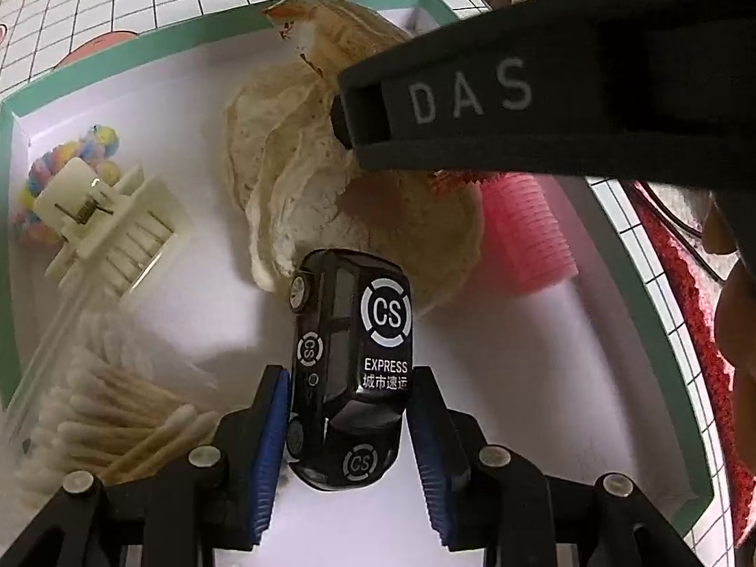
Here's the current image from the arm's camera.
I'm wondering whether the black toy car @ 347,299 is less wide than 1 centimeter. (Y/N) N.
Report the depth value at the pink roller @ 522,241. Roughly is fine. I'd estimate 14 centimeters.
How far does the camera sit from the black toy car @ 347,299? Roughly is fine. The black toy car @ 347,299 sits about 11 centimeters away.
